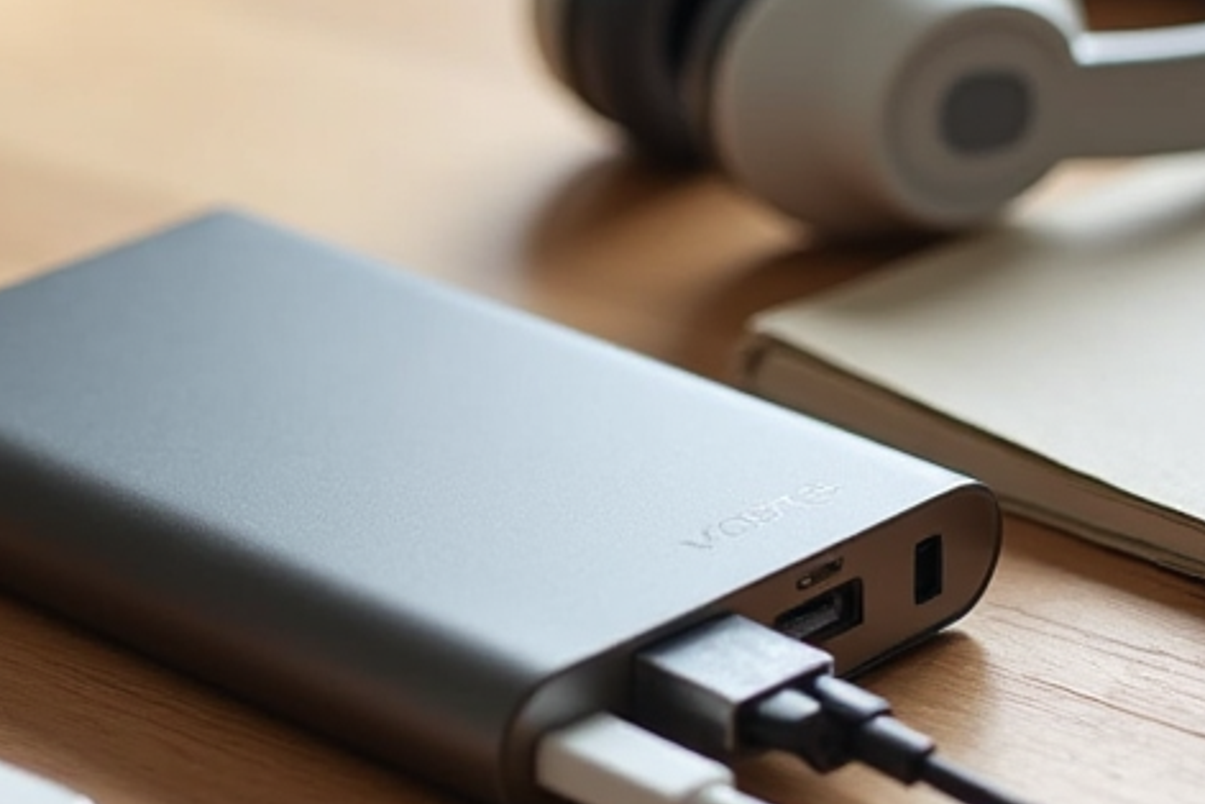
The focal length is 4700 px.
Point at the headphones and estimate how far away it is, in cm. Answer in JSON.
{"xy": [955, 11], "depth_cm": 70.4}
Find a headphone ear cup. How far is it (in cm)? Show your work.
Pixel: (891, 65)
Endpoints: (692, 108), (1080, 29)
Apparent size = sqrt((1080 - 692)**2 + (108 - 29)**2) = 396 px
True size ~ 6.0 cm
Depth = focal length * true size / apparent size = 4700 * 6.0 / 396 = 71.2 cm
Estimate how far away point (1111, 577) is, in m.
0.64
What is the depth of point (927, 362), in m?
0.68
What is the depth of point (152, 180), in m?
0.77
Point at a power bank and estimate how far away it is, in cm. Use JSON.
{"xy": [374, 495], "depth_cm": 61.4}
